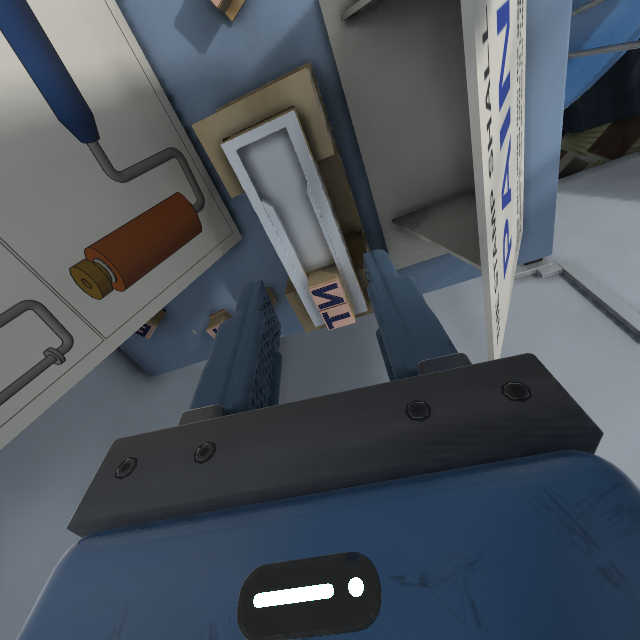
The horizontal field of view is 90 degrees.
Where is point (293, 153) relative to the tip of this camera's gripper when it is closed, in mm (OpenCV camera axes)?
(-15, -83, 31)

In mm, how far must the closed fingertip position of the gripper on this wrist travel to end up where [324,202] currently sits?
71

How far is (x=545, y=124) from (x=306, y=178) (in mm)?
196

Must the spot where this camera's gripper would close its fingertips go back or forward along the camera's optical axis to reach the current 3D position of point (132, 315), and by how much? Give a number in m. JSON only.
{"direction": "forward", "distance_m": 0.062}

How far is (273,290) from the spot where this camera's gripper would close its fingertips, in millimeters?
183

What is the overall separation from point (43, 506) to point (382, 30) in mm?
440

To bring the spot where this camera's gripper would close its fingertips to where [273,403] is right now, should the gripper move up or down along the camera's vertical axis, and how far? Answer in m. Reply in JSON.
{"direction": "down", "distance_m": 0.044}

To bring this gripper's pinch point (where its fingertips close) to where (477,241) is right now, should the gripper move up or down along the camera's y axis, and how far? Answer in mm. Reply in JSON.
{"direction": "up", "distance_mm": 38}

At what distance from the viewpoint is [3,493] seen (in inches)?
9.62

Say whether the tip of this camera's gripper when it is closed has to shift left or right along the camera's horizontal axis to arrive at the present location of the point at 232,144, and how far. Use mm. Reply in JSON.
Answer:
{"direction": "left", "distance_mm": 47}

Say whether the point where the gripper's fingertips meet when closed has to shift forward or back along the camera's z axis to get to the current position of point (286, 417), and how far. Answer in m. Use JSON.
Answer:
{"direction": "back", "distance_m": 0.087}

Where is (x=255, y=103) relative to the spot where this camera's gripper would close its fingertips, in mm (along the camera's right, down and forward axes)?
(-34, -103, 19)

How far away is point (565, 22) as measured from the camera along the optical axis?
0.204 meters

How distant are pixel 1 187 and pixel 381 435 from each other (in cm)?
21.6

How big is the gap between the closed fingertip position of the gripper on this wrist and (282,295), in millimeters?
185

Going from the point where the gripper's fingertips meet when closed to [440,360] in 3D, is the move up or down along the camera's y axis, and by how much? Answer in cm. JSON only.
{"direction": "down", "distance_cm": 2.4}

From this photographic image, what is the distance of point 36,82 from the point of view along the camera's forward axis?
16.6 cm

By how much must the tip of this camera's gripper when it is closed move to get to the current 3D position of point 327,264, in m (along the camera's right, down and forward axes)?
(0.006, -0.026, 0.077)

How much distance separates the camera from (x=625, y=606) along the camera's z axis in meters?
0.034

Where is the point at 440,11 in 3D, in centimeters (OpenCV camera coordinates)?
(7.5, -19.2, 19.7)
